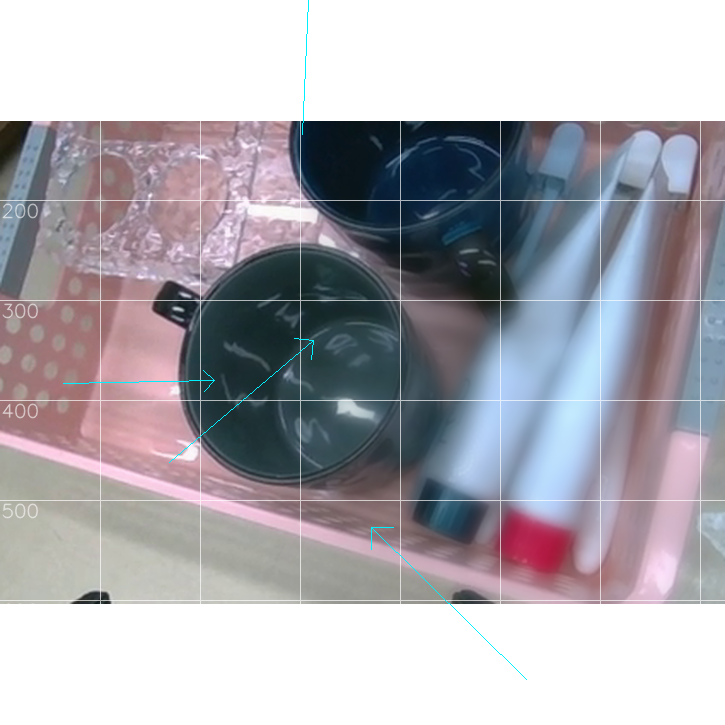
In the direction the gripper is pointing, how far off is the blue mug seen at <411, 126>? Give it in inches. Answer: Estimated 9.6 in.
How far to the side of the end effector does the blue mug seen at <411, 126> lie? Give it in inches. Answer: Close to 2.3 in to the right.
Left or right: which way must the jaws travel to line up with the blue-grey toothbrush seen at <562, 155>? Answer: Right for the blue-grey toothbrush seen at <562, 155>.
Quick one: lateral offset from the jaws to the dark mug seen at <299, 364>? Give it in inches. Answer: Something like 0.3 in to the right.
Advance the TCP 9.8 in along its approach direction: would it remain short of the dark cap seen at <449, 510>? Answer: no
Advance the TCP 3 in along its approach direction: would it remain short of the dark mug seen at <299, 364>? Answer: yes
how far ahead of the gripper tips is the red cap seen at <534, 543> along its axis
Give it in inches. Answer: The red cap seen at <534, 543> is 3.8 in ahead.
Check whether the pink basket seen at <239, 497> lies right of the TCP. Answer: no
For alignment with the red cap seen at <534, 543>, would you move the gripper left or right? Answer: Right for the red cap seen at <534, 543>.
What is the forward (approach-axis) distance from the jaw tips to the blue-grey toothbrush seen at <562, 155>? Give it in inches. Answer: Close to 8.8 in.
